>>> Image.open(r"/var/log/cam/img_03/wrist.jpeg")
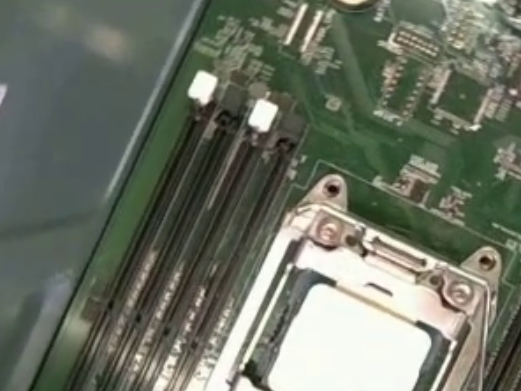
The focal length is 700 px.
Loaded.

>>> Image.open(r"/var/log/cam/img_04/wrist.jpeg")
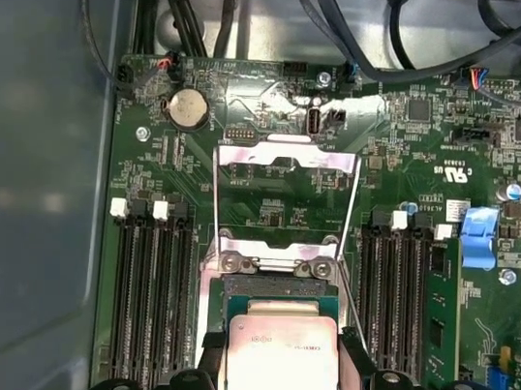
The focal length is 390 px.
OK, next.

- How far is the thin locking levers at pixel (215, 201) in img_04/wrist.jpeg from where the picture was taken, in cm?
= 19.4
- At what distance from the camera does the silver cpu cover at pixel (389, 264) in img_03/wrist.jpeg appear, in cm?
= 22.3
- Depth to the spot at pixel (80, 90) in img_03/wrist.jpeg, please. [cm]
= 16.9
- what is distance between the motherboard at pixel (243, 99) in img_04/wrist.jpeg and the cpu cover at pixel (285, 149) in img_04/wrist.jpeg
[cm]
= 6.2
